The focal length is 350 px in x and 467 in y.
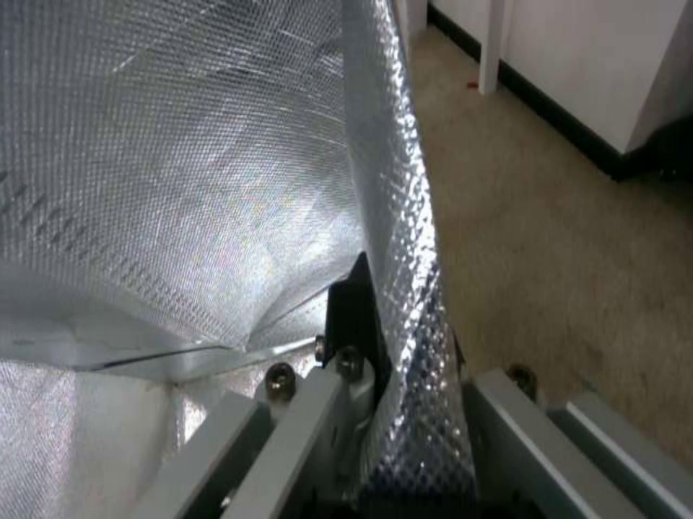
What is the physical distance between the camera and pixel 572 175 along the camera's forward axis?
88.5cm

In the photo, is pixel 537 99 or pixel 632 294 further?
pixel 537 99

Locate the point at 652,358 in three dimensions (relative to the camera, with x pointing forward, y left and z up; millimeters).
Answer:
(619, -542, -133)

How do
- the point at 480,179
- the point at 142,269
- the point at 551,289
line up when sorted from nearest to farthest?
the point at 142,269 < the point at 551,289 < the point at 480,179

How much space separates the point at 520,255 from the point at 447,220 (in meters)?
0.175

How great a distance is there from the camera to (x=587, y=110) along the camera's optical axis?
0.887m

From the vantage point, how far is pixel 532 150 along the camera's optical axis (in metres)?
0.954

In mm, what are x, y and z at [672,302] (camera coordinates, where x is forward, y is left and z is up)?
(672, -625, -63)

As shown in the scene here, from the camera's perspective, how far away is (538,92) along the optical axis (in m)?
1.013

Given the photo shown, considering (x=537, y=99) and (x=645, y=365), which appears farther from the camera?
(x=537, y=99)

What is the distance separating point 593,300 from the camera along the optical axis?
69.6cm

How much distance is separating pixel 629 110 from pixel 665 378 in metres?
0.458

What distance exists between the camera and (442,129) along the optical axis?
106.0 cm

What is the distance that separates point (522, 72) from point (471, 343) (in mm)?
728

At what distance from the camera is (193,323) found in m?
0.180

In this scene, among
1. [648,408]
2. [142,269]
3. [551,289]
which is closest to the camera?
[142,269]

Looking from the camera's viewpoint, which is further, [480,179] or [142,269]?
[480,179]

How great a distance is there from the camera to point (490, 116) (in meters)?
1.062

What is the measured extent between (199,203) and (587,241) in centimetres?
86.1

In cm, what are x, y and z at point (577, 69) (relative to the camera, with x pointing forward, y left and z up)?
(88.1, -57.9, 36.1)

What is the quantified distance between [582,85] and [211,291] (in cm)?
102.5

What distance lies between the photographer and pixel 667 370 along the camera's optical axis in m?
0.606

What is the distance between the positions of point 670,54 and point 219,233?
37.00 inches
